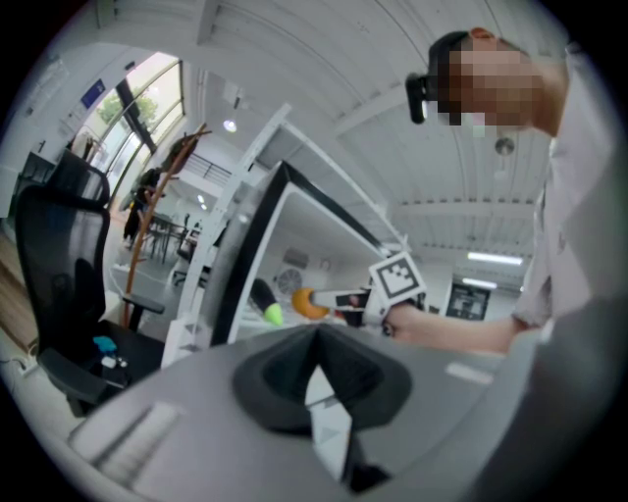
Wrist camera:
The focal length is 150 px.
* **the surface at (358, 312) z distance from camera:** 10.9 in.
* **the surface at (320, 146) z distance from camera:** 66.1 in.
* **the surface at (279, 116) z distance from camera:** 25.3 in.
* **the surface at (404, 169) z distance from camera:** 69.8 in.
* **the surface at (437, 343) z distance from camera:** 6.4 in.
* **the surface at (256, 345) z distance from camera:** 2.6 in.
